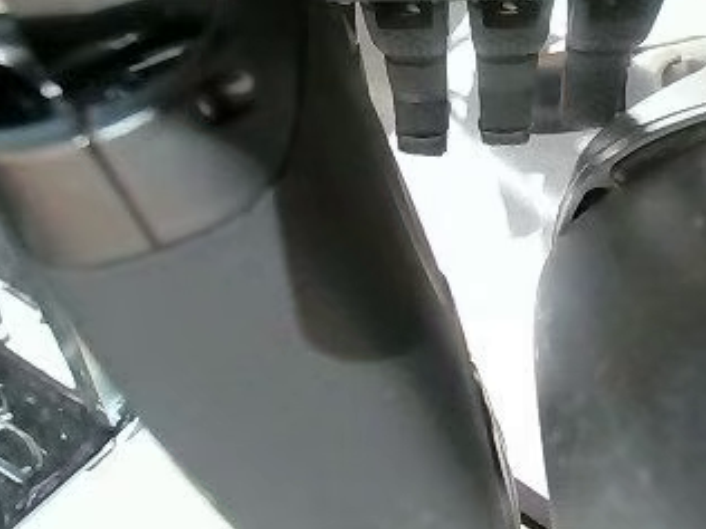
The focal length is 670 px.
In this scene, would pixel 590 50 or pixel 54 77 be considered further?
pixel 590 50

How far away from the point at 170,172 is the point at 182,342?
0.013 m

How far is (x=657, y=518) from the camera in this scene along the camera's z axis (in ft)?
0.203

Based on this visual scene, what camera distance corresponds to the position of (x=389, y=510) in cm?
6.9

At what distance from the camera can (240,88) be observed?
47 mm

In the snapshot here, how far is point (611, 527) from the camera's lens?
0.068 meters

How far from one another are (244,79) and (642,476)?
5.4 cm

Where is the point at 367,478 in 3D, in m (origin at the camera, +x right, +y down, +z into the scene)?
(0.002, 0.021, 0.066)

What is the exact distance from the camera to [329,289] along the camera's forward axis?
53mm

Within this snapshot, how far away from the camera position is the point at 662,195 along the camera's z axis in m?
0.104

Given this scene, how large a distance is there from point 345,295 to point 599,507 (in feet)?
0.131

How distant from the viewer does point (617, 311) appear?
0.284 ft

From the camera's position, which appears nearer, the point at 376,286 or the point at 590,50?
the point at 376,286

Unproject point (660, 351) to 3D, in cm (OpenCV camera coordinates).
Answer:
(3.6, 1.0, 7.4)

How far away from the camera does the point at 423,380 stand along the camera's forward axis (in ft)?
0.206

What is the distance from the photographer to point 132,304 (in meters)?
0.052

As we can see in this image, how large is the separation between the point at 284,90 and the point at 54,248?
0.065ft

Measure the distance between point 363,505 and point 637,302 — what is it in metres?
0.045

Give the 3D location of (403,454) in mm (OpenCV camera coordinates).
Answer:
(5, 18, 65)
